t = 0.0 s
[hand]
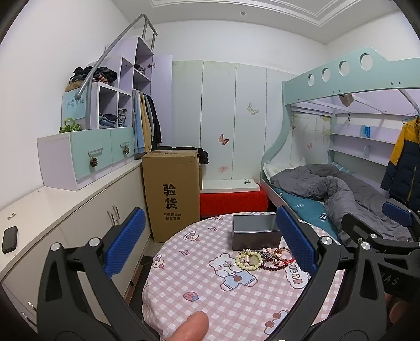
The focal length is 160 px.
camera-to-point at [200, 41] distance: 161.9 cm
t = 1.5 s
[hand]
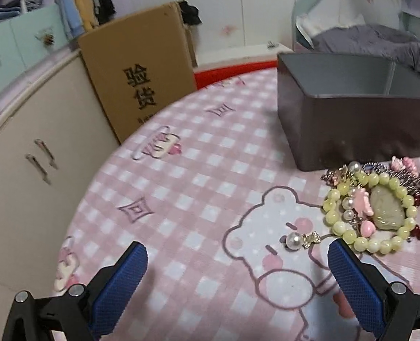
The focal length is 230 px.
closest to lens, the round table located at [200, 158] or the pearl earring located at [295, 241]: The pearl earring
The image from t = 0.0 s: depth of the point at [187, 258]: 37.6 cm
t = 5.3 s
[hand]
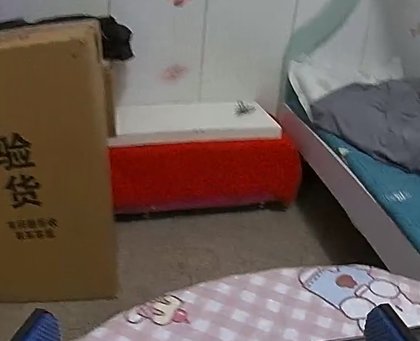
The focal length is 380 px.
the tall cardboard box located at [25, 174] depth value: 90.8 cm
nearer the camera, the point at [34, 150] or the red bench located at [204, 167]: The point at [34, 150]
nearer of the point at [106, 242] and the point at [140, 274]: The point at [106, 242]
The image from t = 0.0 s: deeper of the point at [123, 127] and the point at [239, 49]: The point at [239, 49]
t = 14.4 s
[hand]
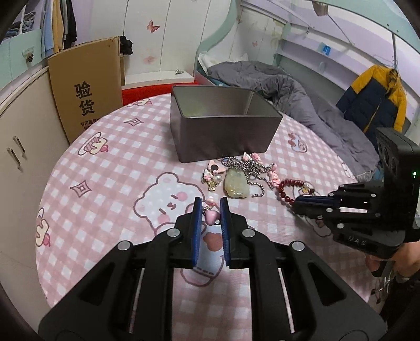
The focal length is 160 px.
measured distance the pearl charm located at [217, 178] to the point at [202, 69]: 154.5 cm
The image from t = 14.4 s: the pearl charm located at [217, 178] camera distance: 19.3 cm
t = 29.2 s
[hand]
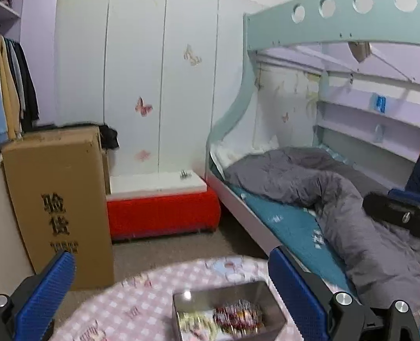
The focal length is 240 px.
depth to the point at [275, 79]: 188.5 cm
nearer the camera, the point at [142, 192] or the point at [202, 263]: The point at [202, 263]
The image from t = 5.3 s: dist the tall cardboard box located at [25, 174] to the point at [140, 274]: 56.9 cm
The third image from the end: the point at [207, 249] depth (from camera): 141.4 cm
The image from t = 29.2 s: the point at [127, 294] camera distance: 35.2 cm
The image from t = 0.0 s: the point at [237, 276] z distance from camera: 31.0 cm
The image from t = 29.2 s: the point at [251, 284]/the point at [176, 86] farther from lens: The point at [176, 86]
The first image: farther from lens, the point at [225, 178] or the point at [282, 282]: The point at [225, 178]
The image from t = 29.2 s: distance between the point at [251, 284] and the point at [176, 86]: 152.2 cm
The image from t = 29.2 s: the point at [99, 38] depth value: 130.0 cm
